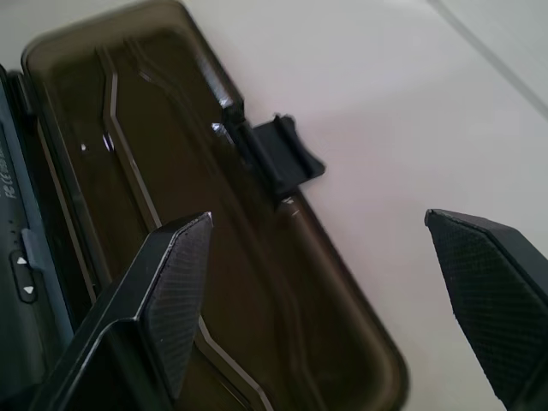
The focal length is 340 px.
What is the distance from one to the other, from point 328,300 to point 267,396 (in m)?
0.042

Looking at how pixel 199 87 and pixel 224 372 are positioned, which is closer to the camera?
pixel 224 372

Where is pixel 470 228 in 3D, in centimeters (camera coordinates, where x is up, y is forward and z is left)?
(-0.5, 7.9, -4.7)

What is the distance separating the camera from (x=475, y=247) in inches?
2.99

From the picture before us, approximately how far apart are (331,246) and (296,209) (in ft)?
0.076

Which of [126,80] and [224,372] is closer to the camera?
[224,372]

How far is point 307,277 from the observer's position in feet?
0.461

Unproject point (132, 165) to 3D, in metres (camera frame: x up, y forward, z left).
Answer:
(0.020, 0.167, 0.068)

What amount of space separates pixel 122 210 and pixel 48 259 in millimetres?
36

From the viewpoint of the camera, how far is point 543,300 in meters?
0.058

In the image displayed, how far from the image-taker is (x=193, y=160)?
17.0cm

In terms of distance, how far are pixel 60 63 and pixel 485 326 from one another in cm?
23.4

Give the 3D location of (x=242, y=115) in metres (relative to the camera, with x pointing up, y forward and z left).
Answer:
(0.045, 0.170, 0.013)

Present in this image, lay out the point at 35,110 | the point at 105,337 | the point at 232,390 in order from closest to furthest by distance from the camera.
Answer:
the point at 105,337, the point at 232,390, the point at 35,110

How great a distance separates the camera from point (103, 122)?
0.582ft

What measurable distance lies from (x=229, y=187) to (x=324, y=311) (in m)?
0.071

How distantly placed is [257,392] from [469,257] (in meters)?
0.092

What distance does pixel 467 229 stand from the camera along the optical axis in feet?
0.260

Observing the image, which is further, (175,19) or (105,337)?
(175,19)

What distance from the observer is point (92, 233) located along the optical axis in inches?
5.90

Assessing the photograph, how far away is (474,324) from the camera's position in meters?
0.076

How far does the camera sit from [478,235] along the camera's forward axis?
0.247 ft

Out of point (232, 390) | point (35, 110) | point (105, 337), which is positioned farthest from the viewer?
point (35, 110)
